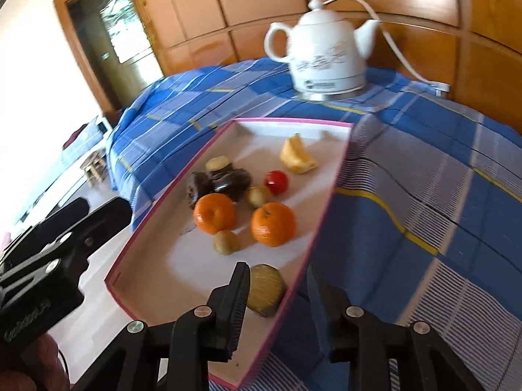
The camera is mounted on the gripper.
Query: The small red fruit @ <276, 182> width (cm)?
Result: 2.7
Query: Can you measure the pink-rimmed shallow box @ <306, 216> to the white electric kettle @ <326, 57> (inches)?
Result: 11.2
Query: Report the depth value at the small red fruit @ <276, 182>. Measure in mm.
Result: 237
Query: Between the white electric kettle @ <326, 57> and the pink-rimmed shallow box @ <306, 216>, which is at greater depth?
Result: white electric kettle
